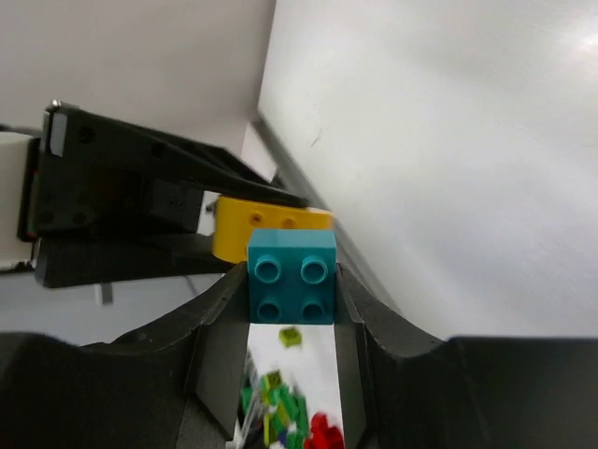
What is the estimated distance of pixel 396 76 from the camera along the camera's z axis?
0.401 m

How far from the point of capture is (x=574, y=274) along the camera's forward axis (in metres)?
0.255

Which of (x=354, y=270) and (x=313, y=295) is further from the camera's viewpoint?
(x=354, y=270)

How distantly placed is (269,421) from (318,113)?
61.9 cm

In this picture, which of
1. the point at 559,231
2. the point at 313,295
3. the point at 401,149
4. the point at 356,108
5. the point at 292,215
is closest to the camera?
the point at 313,295

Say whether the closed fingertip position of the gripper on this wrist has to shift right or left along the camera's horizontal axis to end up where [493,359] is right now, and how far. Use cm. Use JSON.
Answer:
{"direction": "right", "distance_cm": 2.2}

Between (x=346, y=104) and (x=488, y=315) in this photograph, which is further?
(x=346, y=104)

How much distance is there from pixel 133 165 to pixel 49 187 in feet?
0.122

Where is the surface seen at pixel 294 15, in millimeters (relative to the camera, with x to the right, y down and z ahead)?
(-21, -343, 605)

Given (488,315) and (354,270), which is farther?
(354,270)

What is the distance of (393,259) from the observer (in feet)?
1.402

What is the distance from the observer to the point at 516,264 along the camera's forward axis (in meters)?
0.293

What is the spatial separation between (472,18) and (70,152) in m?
0.324

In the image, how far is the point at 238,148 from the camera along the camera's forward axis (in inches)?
33.86

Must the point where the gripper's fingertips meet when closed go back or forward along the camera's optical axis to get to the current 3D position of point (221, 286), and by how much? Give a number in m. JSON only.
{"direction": "back", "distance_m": 0.038}

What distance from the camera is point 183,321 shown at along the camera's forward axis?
3.35 inches

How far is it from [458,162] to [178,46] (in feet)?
1.861

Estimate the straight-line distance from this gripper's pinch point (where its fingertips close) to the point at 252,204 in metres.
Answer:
0.050

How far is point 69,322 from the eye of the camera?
1151 millimetres

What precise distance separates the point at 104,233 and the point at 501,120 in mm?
297

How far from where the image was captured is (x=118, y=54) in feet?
2.097

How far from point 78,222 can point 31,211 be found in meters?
0.020

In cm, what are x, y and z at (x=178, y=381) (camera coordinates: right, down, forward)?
(-2.2, 2.7, 6.2)

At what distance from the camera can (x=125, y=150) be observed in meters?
0.170

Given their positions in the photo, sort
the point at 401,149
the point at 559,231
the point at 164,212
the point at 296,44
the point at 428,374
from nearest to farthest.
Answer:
the point at 428,374 < the point at 164,212 < the point at 559,231 < the point at 401,149 < the point at 296,44

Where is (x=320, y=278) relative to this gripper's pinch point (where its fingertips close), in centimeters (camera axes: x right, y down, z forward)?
(1.1, 0.0, -2.3)

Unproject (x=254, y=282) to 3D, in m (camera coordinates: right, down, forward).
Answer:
(-0.019, 0.022, 0.130)
